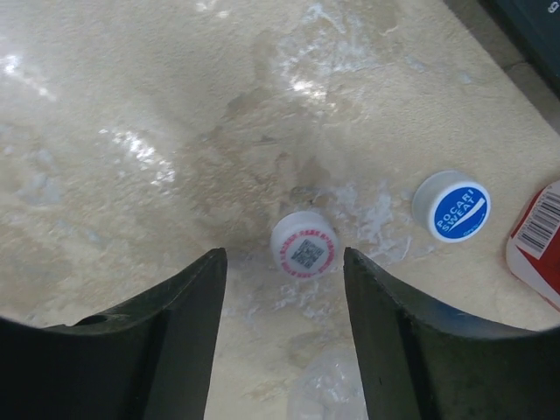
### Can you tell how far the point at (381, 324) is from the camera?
8.9 cm

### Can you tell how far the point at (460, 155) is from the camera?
15.2 cm

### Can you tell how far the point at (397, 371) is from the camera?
7.6 cm

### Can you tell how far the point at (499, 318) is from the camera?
19.8 cm

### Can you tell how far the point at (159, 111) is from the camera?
12.9 cm

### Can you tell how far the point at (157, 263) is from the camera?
15.5 cm

